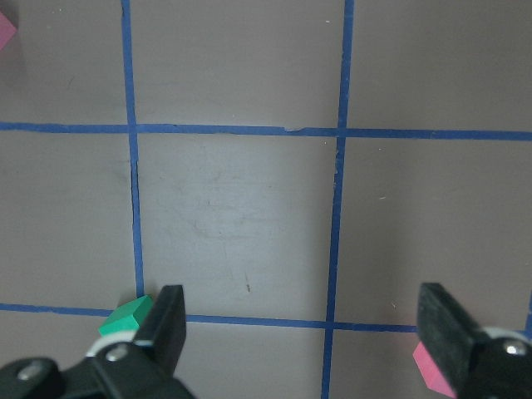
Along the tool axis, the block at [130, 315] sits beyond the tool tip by 26 cm.
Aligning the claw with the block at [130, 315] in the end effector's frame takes 18 cm to the left and 16 cm down.
